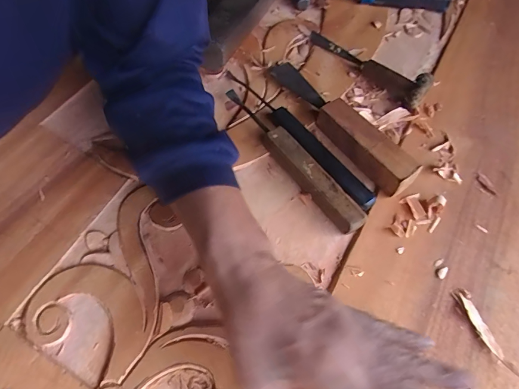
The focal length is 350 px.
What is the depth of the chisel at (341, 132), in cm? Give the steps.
Endpoints: (280, 63), (408, 185)
Physical span ≈ 20.7 cm
Span in the image = √((408 - 280)² + (185 - 63)²) = 177 px
Depth = focal length × physical span / span in the image = 350 × 20.7 / 177 = 40.9 cm
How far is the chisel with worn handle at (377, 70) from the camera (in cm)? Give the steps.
Endpoints: (313, 30), (420, 102)
Physical span ≈ 16.9 cm
Span in the image = √((420 - 313)² + (102 - 30)²) = 129 px
Depth = focal length × physical span / span in the image = 350 × 16.9 / 129 = 45.9 cm
